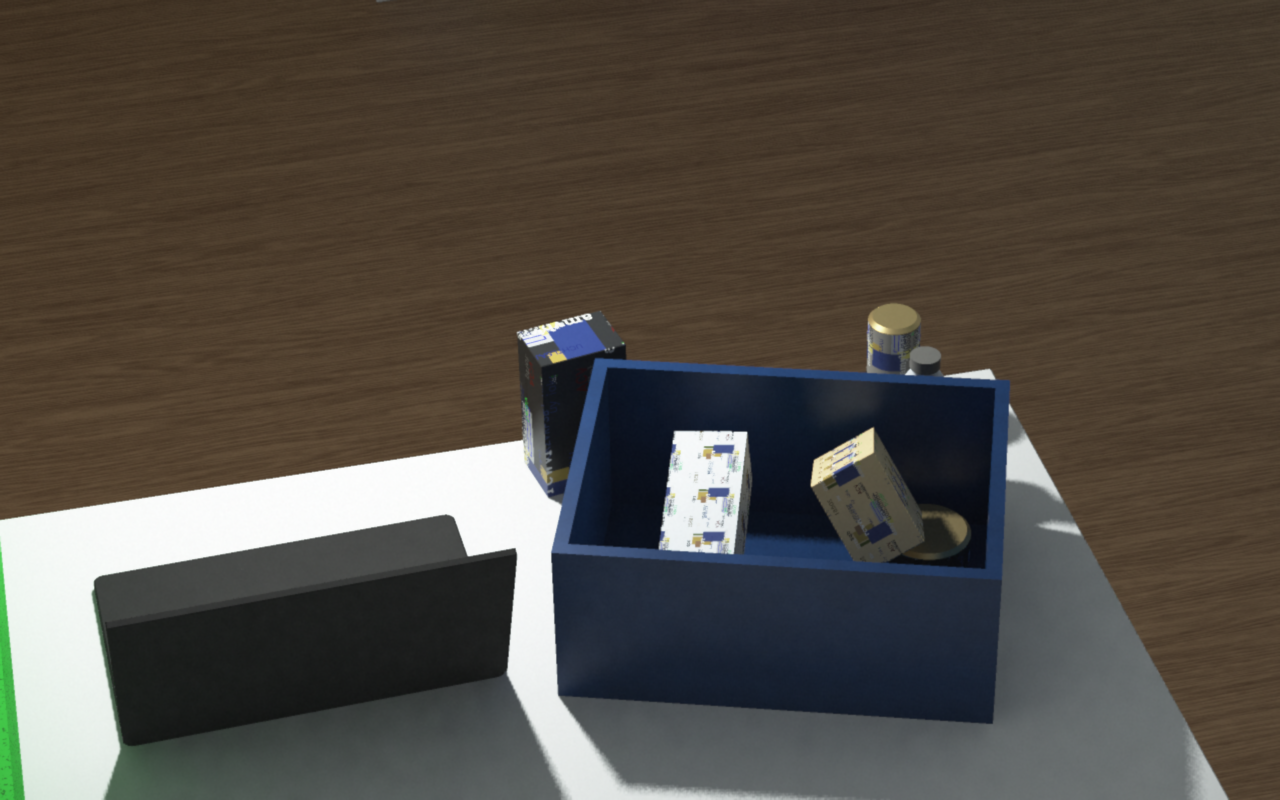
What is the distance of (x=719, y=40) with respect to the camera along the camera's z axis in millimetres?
5481

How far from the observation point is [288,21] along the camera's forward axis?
5.571 metres

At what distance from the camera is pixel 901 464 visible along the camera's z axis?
2984 millimetres

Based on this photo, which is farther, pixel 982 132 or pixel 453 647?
pixel 982 132

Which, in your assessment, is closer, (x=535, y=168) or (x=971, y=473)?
(x=971, y=473)

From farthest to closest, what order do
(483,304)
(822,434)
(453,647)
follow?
1. (483,304)
2. (822,434)
3. (453,647)

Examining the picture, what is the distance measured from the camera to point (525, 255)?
4932 millimetres

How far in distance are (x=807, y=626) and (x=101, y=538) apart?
744 mm

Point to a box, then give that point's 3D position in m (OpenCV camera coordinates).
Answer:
(559, 390), at (-0.079, -0.009, 2.999)

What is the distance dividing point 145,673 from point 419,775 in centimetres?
26.4

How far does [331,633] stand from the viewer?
270.0cm

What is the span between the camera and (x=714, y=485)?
2850mm

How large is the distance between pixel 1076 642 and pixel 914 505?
19.9 cm

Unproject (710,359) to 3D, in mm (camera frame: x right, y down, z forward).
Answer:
(108, -62, 4688)

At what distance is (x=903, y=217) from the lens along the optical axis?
4999mm

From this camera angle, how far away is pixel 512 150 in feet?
17.038

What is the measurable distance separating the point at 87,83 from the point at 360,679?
9.297 ft

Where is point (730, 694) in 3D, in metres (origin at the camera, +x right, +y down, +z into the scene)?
(0.083, 0.270, 2.804)
